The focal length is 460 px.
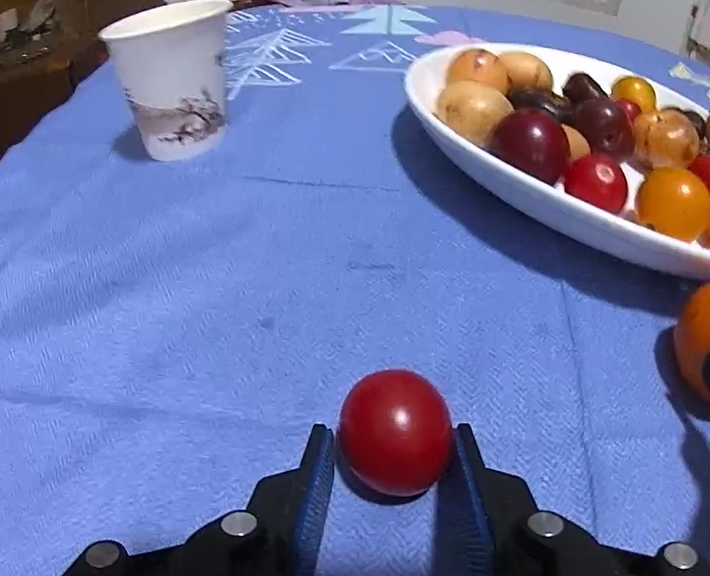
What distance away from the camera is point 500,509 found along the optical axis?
0.078m

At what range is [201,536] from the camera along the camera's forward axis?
0.071 meters

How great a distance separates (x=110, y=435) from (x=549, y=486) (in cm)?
13.6

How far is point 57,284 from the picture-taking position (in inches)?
6.58

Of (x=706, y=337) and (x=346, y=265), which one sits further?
(x=346, y=265)

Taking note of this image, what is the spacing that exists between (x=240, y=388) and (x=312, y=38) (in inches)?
15.29

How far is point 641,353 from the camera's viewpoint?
147 mm

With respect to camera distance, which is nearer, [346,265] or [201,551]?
[201,551]

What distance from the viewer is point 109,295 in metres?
0.165

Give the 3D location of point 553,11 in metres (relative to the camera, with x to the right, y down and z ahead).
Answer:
(0.582, -0.868, 1.113)

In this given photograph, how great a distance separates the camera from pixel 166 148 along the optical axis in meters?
0.236

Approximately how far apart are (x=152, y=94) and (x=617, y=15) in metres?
1.478

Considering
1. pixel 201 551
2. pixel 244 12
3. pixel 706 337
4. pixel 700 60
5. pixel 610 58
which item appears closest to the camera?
pixel 201 551

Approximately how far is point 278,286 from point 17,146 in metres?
0.273

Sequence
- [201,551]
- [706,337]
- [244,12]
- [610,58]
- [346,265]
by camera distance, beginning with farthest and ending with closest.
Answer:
1. [244,12]
2. [610,58]
3. [346,265]
4. [706,337]
5. [201,551]

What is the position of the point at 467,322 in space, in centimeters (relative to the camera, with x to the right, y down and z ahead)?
(4.0, 1.2, 15.8)

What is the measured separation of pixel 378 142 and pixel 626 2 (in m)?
1.406

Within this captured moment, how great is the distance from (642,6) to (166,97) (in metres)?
1.518

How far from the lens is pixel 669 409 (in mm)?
129

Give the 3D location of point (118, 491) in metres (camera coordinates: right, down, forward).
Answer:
(-0.072, 0.058, 0.112)

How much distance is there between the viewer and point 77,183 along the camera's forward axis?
0.224m

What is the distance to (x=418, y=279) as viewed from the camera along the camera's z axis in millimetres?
173

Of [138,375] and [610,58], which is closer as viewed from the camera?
[138,375]
